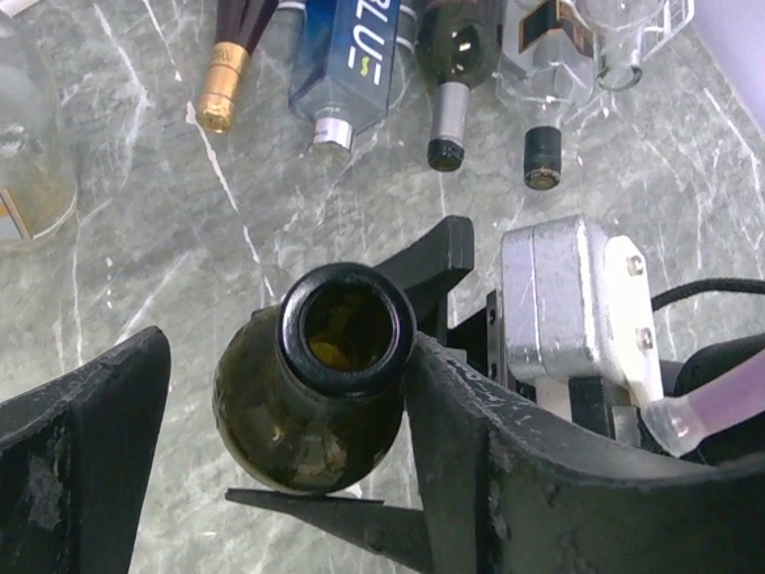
> If a crop box centered on the dark green bottle at pixel (463, 12) were slid until it was centered on the blue bottle at pixel (339, 93), would it slide left or right?
1) left 2) right
1
> Suppose the blue bottle at pixel (339, 93) was accidentally set down in the dark green bottle at pixel (463, 12)'s spot. To return it, should it go right or left in this view?
1) left 2) right
1
